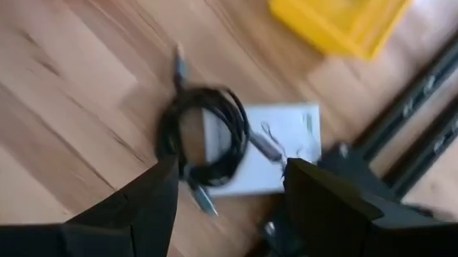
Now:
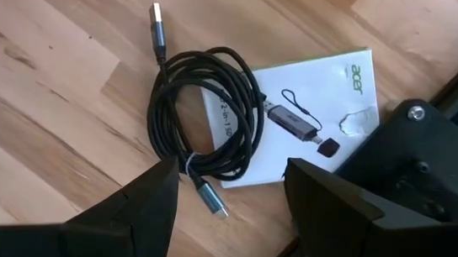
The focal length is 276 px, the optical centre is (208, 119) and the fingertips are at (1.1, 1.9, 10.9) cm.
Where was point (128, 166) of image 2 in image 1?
[126, 172]
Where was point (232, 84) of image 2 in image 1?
[231, 112]
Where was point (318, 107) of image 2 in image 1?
[284, 139]
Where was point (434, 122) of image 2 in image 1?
[353, 157]
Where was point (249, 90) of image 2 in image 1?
[241, 119]
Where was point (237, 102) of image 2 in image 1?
[232, 126]
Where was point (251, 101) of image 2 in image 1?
[241, 126]
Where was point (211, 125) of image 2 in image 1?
[208, 142]
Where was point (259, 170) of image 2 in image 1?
[237, 183]
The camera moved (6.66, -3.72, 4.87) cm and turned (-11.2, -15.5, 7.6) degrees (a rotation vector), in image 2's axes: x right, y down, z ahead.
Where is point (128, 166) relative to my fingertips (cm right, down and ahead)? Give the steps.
In image 1: (126, 172)
Lens distortion: small
Without the rotation = (126, 172) rotated by (11.2, 15.5, -7.6) degrees = (208, 121)
Shift in x = 208 - 128 = 80 px
Pixels from centre = 208 - 208 = 0 px
Depth = (focal length * move right - pixels from centre * move ahead) / shift = (276 * 6.66 - 0 * 4.87) / 80 = (1838.16 - 0) / 80 = 1838.16 / 80 = 23.0 cm
Right of the camera = (x - centre x) * depth / focal length = (128 - 208) * 23.0 / 276 = -6.7 cm
Down from the camera = (y - centre y) * depth / focal length = (166 - 119) * 23.0 / 276 = 3.9 cm
From the fingertips = (right, down, depth) - fingertips = (-6.7, 3.9, 23.0) - (1.1, 1.9, 10.9) = (-7.8, 2.0, 12.1) cm
Between the fingers? no
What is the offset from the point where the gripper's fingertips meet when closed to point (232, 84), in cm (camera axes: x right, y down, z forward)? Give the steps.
In image 1: (231, 112)
Lens distortion: small
Without the rotation = (231, 112) rotated by (11.2, 15.5, -7.6) degrees = (307, 46)
Shift in x = 307 - 232 = 75 px
Pixels from centre = 307 - 208 = 99 px
Depth = (focal length * move right - pixels from centre * move ahead) / shift = (276 * 6.66 - 99 * 4.87) / 75 = (1838.16 - 482.13) / 75 = 1356.03 / 75 = 18.1 cm
Right of the camera = (x - centre x) * depth / focal length = (232 - 208) * 18.1 / 276 = 1.6 cm
Down from the camera = (y - centre y) * depth / focal length = (84 - 119) * 18.1 / 276 = -2.3 cm
From the fingertips = (right, down, depth) - fingertips = (1.6, -2.3, 18.1) - (1.1, 1.9, 10.9) = (0.5, -4.2, 7.2) cm
Between the fingers? no
